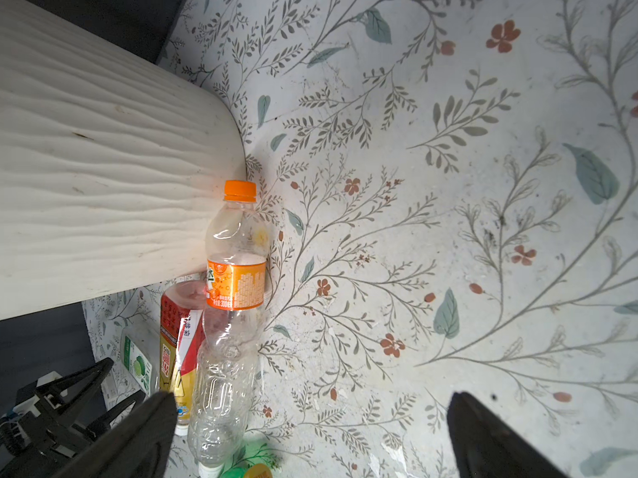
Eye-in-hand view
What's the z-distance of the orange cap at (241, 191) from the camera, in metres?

Approximately 0.265 m.

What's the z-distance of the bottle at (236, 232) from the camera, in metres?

Approximately 0.268 m.

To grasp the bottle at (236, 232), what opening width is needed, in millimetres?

Approximately 53 mm.

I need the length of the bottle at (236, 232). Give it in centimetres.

Approximately 31.6 cm.

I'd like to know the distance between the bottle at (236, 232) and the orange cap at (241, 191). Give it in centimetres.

Approximately 3.6 cm.

